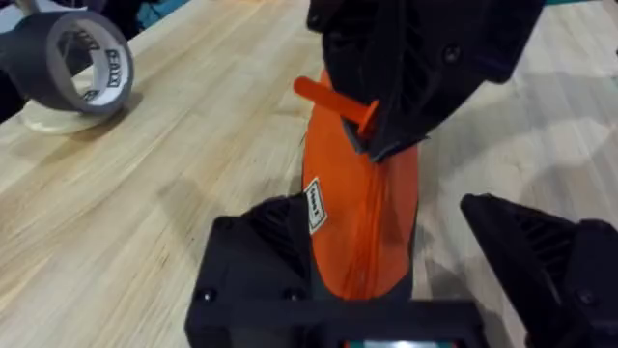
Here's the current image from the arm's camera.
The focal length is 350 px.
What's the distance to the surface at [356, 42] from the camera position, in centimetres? 15.5 centimeters.
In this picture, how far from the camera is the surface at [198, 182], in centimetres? 31.7 centimeters.
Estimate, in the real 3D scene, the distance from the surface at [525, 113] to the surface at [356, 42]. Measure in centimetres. 33.5 centimeters.
